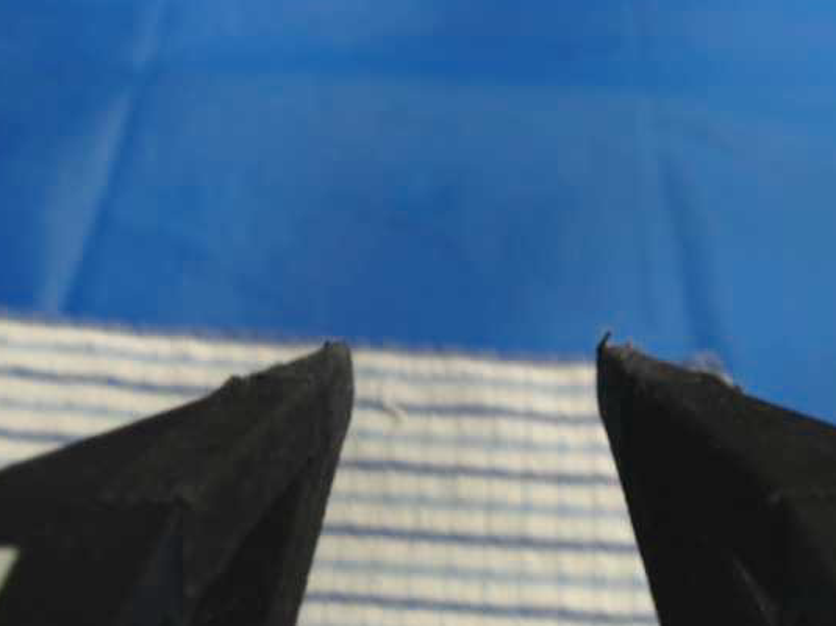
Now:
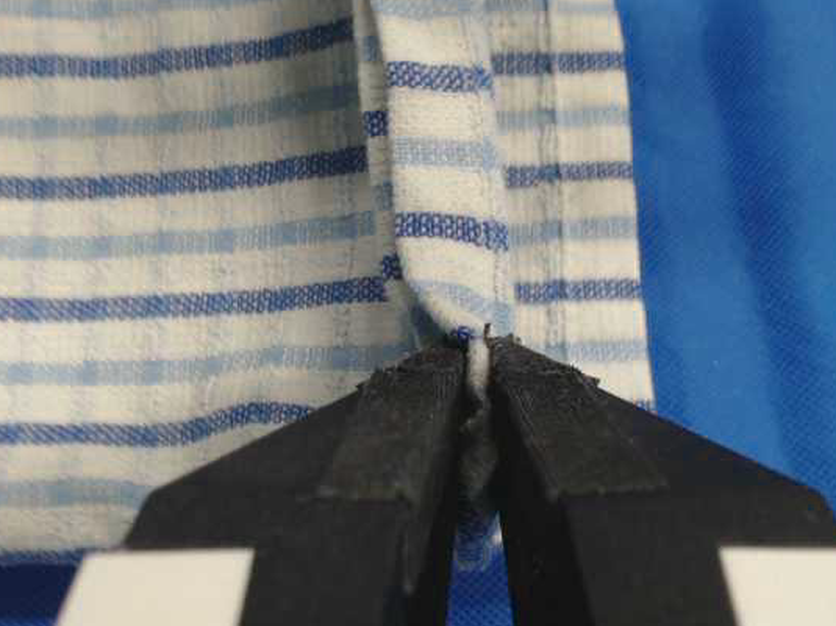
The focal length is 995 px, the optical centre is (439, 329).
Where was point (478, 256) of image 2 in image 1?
[582, 497]
